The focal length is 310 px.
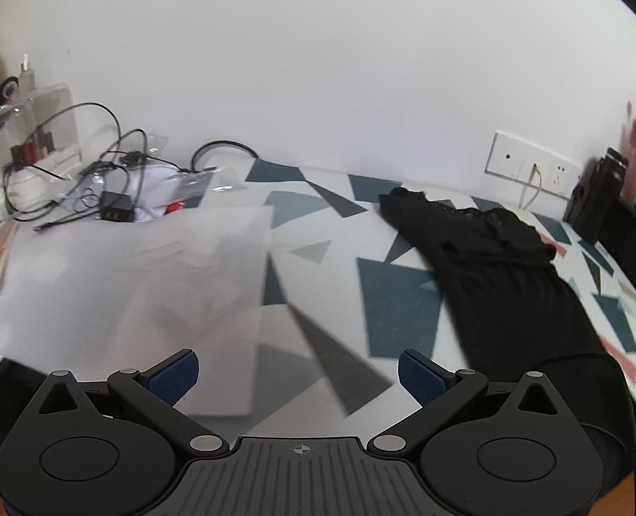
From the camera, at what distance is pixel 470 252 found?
0.415m

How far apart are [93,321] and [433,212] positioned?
0.490 metres

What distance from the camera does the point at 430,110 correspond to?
0.530 meters

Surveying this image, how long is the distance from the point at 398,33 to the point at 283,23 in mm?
205

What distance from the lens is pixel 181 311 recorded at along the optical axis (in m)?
0.299

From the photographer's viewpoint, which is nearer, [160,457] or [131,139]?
[160,457]

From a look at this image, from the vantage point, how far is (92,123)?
521 mm

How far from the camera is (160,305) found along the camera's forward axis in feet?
0.979

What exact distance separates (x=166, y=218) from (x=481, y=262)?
0.480 metres

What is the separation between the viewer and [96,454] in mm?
44

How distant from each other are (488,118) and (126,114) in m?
0.750

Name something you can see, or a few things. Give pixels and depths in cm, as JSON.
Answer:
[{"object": "small charger", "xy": [117, 206], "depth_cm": 42.9}, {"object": "white sheet", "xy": [146, 271], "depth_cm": 33.1}, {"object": "table", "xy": [313, 221], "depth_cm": 46.2}, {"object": "black garment", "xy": [496, 271], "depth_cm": 40.2}]

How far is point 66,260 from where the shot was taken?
316 millimetres

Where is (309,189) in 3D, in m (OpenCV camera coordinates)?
(-0.015, -0.121, 0.541)

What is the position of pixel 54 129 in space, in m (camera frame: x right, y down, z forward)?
(-0.575, -0.303, 0.465)

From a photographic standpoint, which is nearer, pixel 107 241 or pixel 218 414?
pixel 218 414

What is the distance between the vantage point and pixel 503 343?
0.995 ft

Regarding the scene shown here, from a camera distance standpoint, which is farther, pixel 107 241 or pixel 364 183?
pixel 364 183
